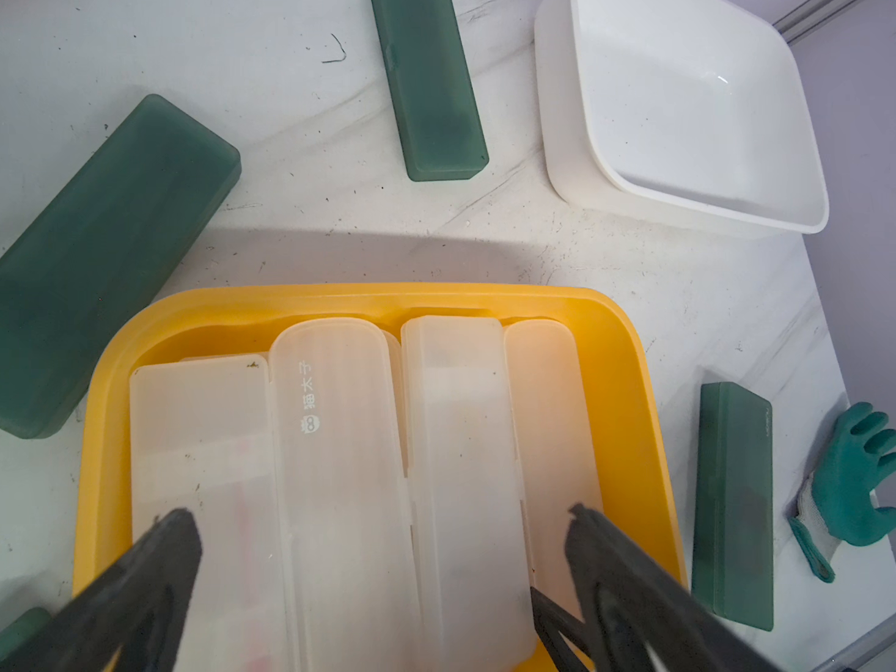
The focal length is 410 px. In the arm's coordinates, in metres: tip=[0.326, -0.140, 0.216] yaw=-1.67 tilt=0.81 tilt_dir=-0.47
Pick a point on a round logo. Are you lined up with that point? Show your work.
Round logo: pixel (311, 424)
Where the gripper would land, going straight down: (298, 471)
Offset right in the picture: about 0.006 m
Offset up in the picture: about 0.023 m
Picture right, in the arm's axes = (cos(yaw), sin(yaw)) = (cos(-1.67), sin(-1.67)) = (-0.099, -0.995)
Picture up, in the arm's axes = (-sin(yaw), cos(yaw)) = (0.995, -0.099)
Move = offset right * picture right + offset up * picture up = 0.006 * (-0.099, -0.995) + 0.023 * (0.995, -0.099) = (0.022, -0.008) m
Target = tip + move = (0.326, -0.140) + (0.022, -0.008) = (0.348, -0.148) m
Length of the move = sqrt(0.022^2 + (-0.008)^2) = 0.023 m
Lined up (within 0.02 m)? 0.023 >= 0.02, so no
